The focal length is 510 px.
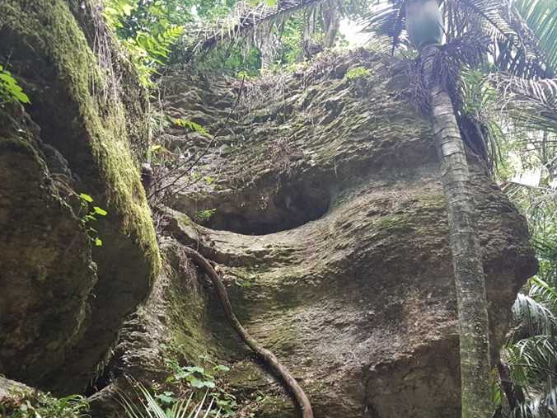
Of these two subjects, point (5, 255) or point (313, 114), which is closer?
point (5, 255)

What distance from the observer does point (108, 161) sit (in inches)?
136

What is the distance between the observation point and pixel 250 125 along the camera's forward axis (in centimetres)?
836

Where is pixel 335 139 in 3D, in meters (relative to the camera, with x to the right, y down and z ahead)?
(0.81, -0.99, 7.44)

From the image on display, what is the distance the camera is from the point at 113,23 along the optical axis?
510 centimetres

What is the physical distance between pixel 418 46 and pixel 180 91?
3942 mm

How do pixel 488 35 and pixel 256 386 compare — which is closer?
pixel 256 386

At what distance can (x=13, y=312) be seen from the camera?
9.92 ft

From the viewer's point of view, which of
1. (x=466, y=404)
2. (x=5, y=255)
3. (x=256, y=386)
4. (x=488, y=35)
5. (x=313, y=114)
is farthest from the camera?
(x=313, y=114)

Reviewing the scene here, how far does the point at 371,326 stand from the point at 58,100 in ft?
13.1

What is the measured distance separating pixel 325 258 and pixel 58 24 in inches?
164

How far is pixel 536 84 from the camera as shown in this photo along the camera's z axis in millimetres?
6415

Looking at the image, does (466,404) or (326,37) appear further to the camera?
(326,37)

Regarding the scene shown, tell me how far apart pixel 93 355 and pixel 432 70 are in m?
4.59

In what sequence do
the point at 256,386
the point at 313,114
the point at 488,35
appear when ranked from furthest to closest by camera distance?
the point at 313,114 → the point at 488,35 → the point at 256,386

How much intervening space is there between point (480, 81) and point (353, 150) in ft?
5.85

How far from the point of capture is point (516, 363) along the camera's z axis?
8290 mm

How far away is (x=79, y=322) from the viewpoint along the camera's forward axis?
3441 mm

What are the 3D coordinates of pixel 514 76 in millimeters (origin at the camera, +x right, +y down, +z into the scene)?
(2957, -1661, 6682)

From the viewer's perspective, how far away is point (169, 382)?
4771mm

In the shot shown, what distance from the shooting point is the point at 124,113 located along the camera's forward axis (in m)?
4.49

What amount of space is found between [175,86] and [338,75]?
265 centimetres

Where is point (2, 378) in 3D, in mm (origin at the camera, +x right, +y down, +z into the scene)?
(-1495, 918, 2679)
